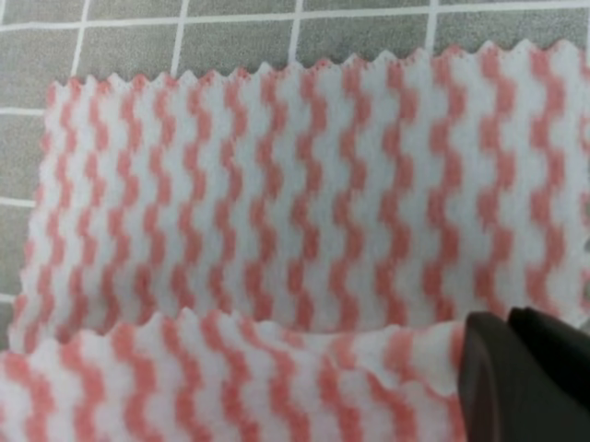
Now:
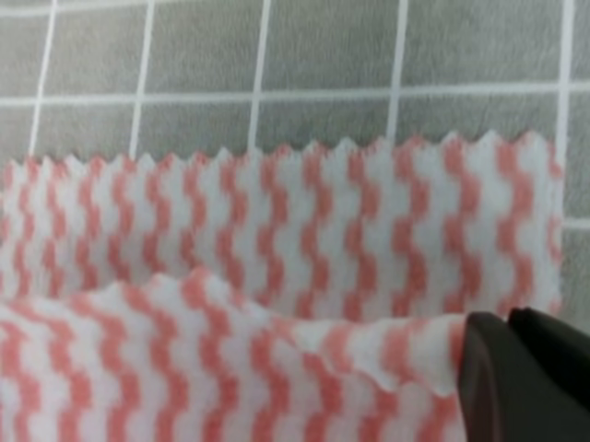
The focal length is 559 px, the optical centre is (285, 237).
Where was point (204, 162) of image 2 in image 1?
[245, 76]
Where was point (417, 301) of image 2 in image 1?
[451, 198]
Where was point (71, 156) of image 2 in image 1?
[114, 74]
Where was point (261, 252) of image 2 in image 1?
[300, 159]
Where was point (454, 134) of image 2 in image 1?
[490, 43]
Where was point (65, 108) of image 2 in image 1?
[109, 31]
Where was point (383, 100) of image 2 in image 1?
[422, 17]
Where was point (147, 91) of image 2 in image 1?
[190, 13]
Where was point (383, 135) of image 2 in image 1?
[422, 47]
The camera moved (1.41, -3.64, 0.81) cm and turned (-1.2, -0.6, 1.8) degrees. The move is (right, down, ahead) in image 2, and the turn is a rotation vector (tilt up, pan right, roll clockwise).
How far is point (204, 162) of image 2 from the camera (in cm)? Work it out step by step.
Match in image 1: (245, 76)
Lens distortion: small
Corrected for the turn = (245, 76) rotated by (1.2, 0.6, -1.8) degrees = (245, 65)
Shift in y = 65 − 162 = -97 px
Pixels from centre = 65 − 237 = -172 px
Depth = (focal length × move down − pixels from centre × move ahead) ÷ shift = (559 × (-3.64) − (-172) × 0.81) ÷ (-97) = (-2034.76 − (-139.32)) ÷ (-97) = -1895.44 ÷ (-97) = 19.5 cm
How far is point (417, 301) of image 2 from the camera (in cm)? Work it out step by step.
Match in image 1: (451, 198)
Lens distortion: small
Corrected for the turn = (451, 198) rotated by (1.2, 0.6, -1.8) degrees = (456, 181)
Shift in y = 181 − 301 = -120 px
Pixels from centre = 181 − 237 = -56 px
Depth = (focal length × move down − pixels from centre × move ahead) ÷ shift = (559 × (-3.64) − (-56) × 0.81) ÷ (-120) = (-2034.76 − (-45.36)) ÷ (-120) = -1989.4 ÷ (-120) = 16.6 cm
